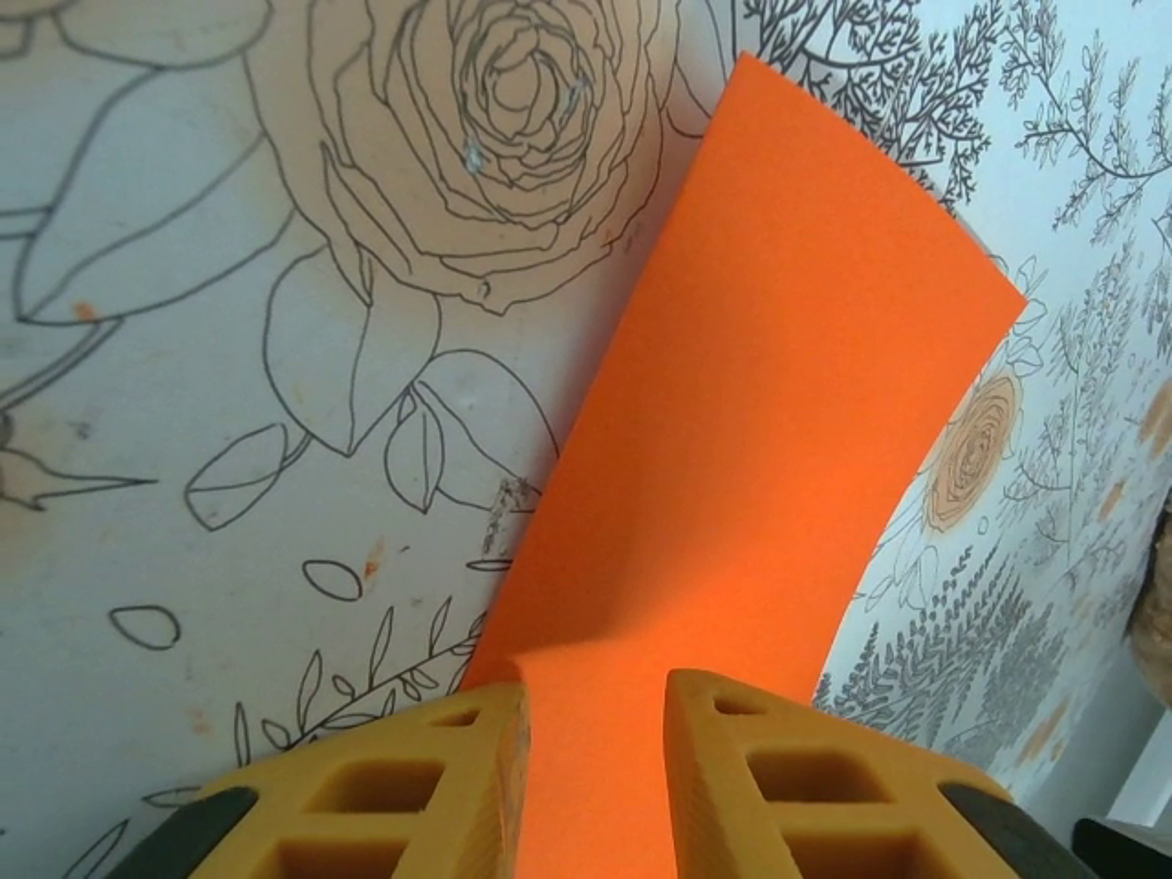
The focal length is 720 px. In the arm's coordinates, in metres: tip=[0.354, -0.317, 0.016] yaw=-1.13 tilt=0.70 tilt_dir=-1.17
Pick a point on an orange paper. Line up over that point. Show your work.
Orange paper: pixel (812, 321)
Spot straight below the gripper: (567, 685)
Gap right in the picture ≈ 0.044 m
Gap up in the picture ≈ 0.041 m
Picture right, in the arm's axes = (cos(yaw), sin(yaw)) = (cos(-1.13), sin(-1.13)) = (0.427, -0.904)
Picture up, in the arm's axes = (-sin(yaw), cos(yaw)) = (0.904, 0.427)
Move = gap right · picture right + gap up · picture up = 0.044 · (0.427, -0.904) + 0.041 · (0.904, 0.427) = (0.056, -0.022) m
Goal = tip + move = (0.354, -0.317) + (0.056, -0.022) = (0.410, -0.339) m
Distance to move = √(0.056² + (-0.022)²) = 0.060 m
Lined up to begin with (within 0.02 m)? 0.060 ≥ 0.02, so no
